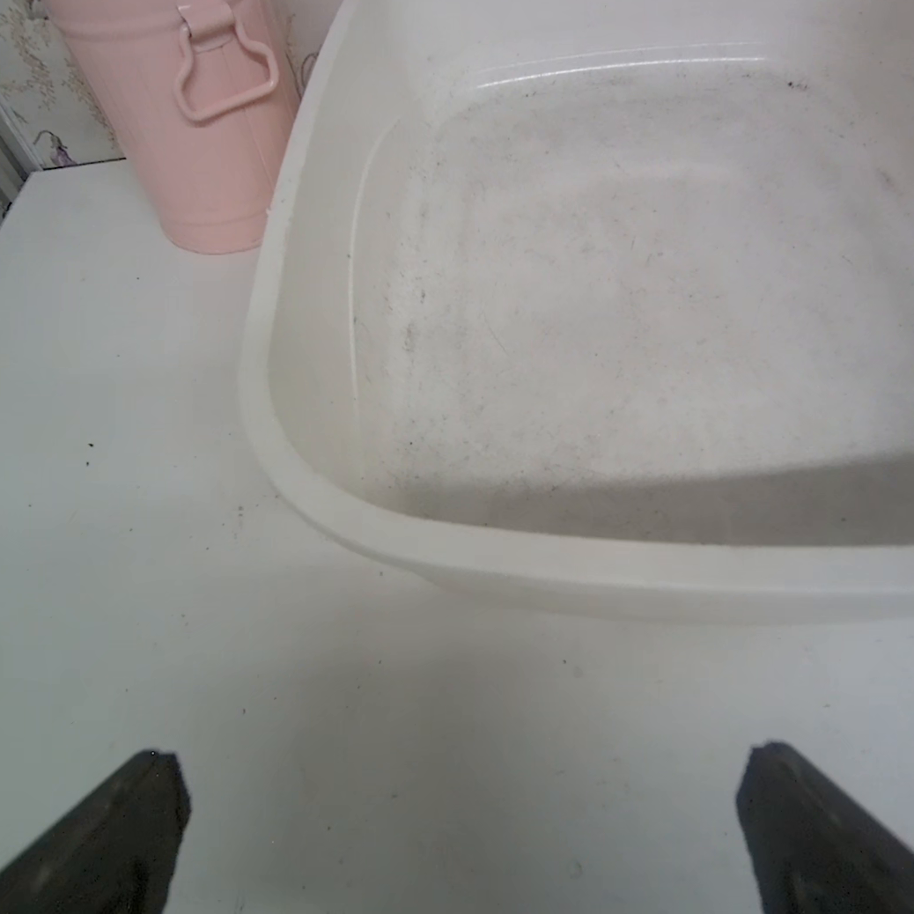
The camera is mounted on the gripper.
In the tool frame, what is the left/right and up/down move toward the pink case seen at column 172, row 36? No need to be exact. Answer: Left: 12 cm, up: 12 cm.
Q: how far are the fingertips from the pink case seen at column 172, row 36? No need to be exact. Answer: Approximately 27 cm.
